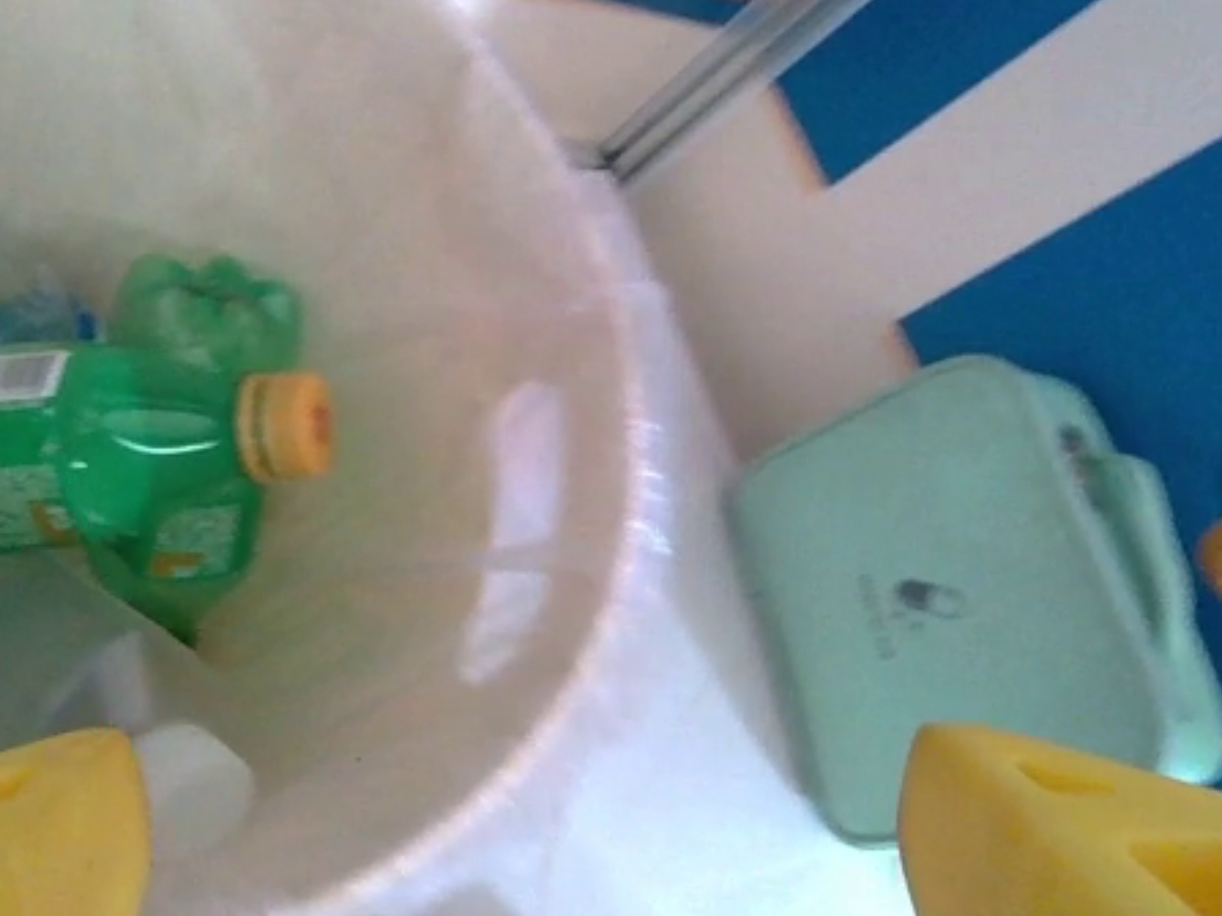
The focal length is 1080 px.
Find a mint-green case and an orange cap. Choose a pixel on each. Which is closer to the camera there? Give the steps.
Mint-green case: pixel (969, 581), depth ≈ 60.6 cm
Orange cap: pixel (285, 427), depth ≈ 29.2 cm
Depths: 29.2 < 60.6
Closer to the camera: orange cap
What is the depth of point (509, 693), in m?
0.227
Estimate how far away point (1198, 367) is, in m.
0.625
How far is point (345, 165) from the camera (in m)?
0.332
